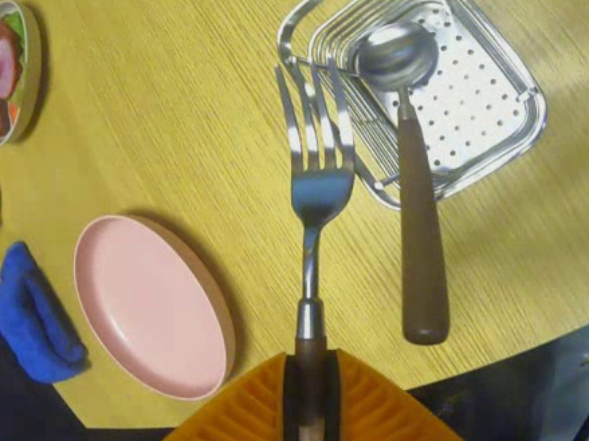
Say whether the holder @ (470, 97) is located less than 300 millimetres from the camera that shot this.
Yes.
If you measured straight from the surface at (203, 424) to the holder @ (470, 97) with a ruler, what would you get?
228 millimetres.
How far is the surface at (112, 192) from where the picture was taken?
401 millimetres.
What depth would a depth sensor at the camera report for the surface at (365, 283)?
291 millimetres.
